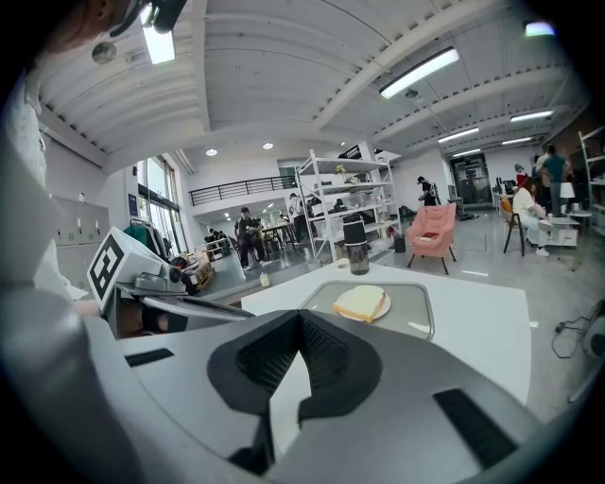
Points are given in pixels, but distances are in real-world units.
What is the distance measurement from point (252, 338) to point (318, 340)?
4.4cm

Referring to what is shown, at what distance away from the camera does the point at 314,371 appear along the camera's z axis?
8.4 cm

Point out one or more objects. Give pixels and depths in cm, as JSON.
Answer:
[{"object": "bread slice", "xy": [361, 303], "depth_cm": 38.2}]

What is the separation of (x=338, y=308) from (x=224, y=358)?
0.40 meters

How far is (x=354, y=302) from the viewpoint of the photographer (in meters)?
0.40

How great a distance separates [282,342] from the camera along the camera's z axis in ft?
0.28

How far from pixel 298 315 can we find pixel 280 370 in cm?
4.2

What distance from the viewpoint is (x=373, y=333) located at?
0.06m

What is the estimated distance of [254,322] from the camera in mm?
79

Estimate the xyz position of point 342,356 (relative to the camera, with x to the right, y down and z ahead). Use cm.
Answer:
(2.1, 6.0, 6.2)

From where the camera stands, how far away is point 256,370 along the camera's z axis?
0.203 ft

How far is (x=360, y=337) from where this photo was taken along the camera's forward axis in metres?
0.06

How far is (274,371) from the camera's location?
0.248 feet

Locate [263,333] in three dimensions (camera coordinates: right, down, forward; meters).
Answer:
(-0.022, 0.051, 0.071)
